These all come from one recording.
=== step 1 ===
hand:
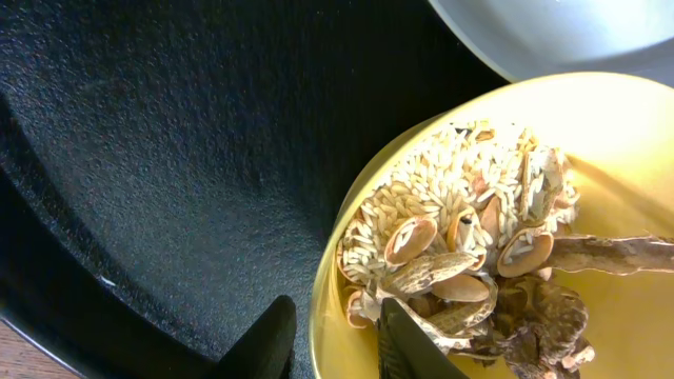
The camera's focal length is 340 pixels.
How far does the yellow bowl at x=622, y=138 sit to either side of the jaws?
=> 8.0 cm to the right, approximately.
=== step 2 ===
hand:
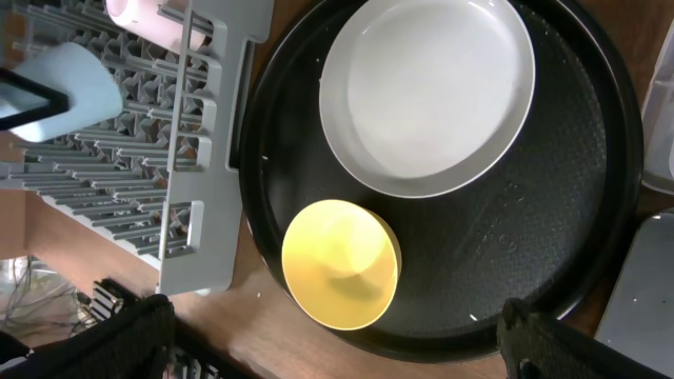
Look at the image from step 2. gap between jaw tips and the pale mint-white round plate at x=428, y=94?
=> The pale mint-white round plate at x=428, y=94 is 25.9 cm away.
